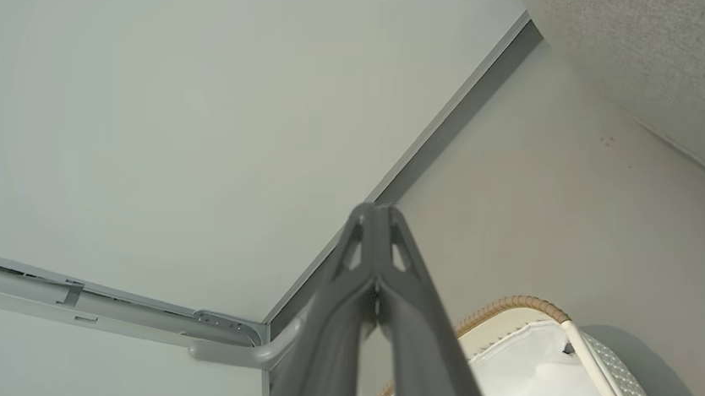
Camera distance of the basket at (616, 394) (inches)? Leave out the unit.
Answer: 12.3
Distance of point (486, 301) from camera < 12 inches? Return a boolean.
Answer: False
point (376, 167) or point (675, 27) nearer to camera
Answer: point (675, 27)
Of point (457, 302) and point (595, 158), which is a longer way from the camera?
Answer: point (457, 302)
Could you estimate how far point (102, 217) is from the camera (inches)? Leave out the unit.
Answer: 31.9
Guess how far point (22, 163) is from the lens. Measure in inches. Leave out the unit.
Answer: 28.3
